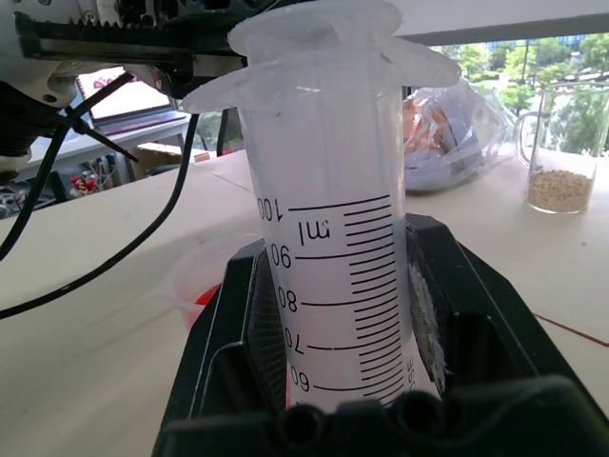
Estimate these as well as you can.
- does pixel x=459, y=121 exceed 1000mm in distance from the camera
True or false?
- False.
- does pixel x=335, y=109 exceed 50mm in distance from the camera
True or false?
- True.
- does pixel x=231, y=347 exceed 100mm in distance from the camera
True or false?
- False.
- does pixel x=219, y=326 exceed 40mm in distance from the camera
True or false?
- True.
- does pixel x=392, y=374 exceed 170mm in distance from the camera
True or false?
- False.
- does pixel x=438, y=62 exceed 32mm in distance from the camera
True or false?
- True.
